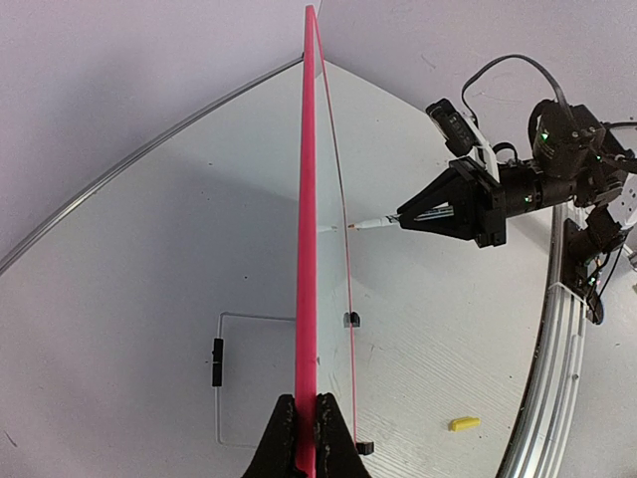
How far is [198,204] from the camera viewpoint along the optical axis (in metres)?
0.471

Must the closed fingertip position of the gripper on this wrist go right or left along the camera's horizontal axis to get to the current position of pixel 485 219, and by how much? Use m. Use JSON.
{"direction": "right", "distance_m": 0.167}

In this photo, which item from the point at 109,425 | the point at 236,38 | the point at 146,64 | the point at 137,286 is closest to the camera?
the point at 109,425

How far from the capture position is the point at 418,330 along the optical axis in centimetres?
42.7

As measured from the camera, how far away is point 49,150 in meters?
0.364

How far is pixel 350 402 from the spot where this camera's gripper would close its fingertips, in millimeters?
304

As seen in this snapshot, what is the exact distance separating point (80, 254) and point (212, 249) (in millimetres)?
189

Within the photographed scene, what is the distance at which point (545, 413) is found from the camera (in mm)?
370

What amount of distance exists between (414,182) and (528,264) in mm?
267

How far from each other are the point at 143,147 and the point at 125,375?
37.1cm

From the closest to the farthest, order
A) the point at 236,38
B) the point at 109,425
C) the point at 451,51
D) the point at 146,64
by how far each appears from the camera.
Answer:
the point at 109,425 → the point at 146,64 → the point at 236,38 → the point at 451,51

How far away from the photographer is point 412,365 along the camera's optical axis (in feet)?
1.301

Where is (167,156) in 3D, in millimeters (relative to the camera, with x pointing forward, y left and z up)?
(509, 231, 123)

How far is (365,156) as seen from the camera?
601 mm

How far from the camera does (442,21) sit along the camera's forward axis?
0.605m

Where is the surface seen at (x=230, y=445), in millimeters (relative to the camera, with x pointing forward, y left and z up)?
(307, 85, -227)

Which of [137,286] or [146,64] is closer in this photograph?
[137,286]

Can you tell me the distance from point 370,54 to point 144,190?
0.628 metres

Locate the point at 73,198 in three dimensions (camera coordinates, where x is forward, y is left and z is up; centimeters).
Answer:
(43.3, 36.4, 5.3)

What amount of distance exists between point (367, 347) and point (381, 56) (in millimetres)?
683

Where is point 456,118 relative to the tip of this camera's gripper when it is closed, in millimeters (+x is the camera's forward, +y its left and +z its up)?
(185, -134, 157)

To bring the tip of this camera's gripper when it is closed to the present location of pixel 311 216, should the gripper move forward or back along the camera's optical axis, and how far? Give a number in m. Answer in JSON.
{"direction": "forward", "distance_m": 0.022}

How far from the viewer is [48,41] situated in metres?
0.272

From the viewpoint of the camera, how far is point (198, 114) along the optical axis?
1.924 feet

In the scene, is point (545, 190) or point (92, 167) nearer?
point (545, 190)

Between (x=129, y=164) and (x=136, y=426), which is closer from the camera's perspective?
(x=136, y=426)

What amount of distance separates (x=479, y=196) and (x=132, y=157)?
50.5 cm
